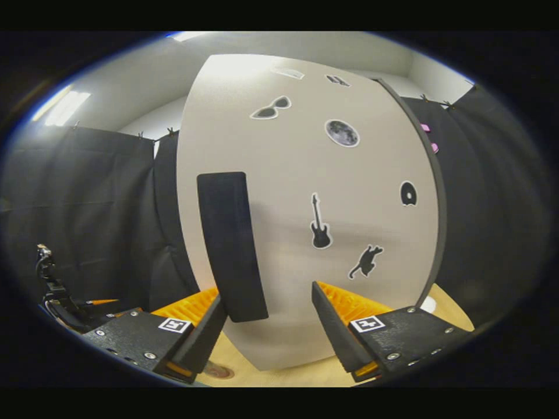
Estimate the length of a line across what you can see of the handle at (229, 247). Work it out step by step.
Physical size ≈ 3.3 cm
Endpoints: (206, 251), (254, 243)
Size in the image = √((254 − 206)² + (251 − 243)²) = 49 px
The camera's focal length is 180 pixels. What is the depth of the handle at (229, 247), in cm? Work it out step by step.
Depth = focal length × physical size / size in the image = 180 × 3.3 / 49 = 12.1 cm
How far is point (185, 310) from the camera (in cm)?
9.1
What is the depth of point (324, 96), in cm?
13.4
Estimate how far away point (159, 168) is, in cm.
46.1
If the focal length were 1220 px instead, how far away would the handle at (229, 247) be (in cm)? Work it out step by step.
Depth = focal length × physical size / size in the image = 1220 × 3.3 / 49 = 82.2 cm
